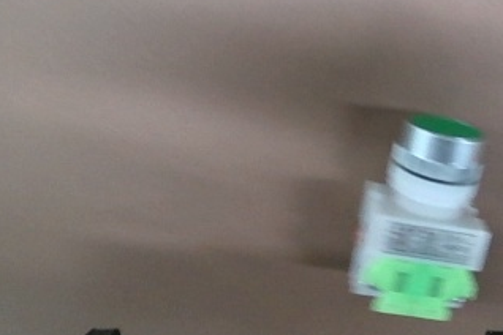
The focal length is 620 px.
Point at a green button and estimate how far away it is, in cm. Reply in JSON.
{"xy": [421, 215], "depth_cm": 20.0}
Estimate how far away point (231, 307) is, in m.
0.230
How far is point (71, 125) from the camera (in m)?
0.207
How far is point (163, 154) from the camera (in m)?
0.212
